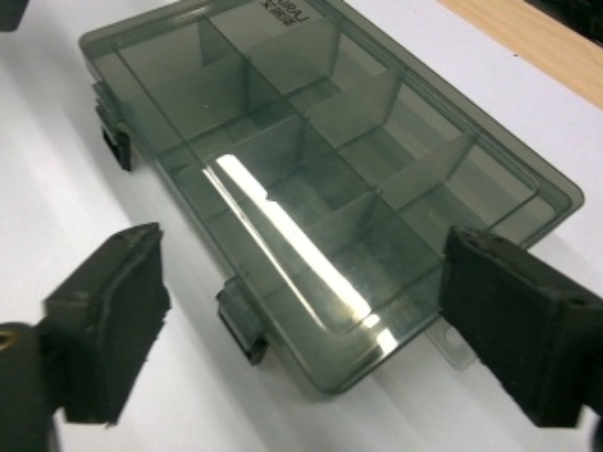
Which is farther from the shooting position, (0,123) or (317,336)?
(0,123)

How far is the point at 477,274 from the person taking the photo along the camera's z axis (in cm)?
9.0

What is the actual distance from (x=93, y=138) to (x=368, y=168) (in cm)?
15.1

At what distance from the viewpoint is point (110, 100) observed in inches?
7.04

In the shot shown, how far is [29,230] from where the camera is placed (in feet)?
0.60

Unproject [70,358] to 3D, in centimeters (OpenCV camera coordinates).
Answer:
(-3.7, 2.1, 6.2)

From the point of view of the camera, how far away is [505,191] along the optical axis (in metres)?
0.20

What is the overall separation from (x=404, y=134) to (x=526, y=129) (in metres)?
0.08

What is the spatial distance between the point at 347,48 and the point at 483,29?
170mm

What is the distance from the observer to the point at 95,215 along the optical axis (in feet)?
0.63

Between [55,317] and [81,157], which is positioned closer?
[55,317]

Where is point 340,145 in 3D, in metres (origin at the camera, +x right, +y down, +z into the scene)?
(0.021, -0.044, 0.227)

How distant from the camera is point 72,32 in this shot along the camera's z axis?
258mm

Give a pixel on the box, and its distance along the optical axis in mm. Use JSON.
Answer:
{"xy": [311, 121], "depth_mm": 190}

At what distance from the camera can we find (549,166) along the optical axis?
177 mm

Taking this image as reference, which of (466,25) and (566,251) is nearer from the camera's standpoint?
(566,251)

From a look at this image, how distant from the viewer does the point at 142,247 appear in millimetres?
81

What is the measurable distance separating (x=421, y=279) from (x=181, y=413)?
103 millimetres
